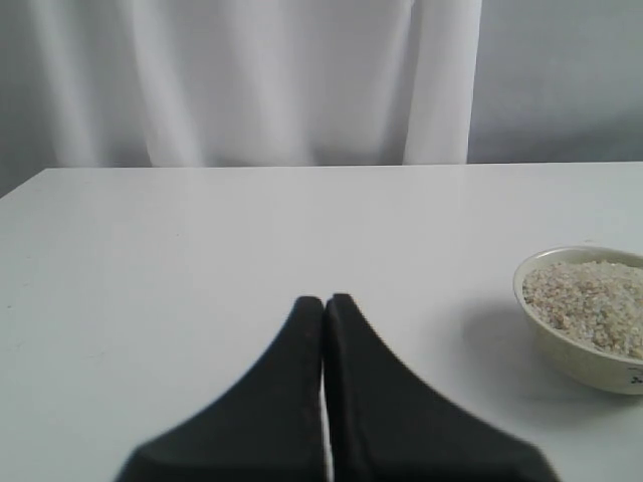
the rice seen at [590, 300] left-right relation to gripper: right
forward gripper travel left to the rice seen at [590, 300]: 19.7 cm
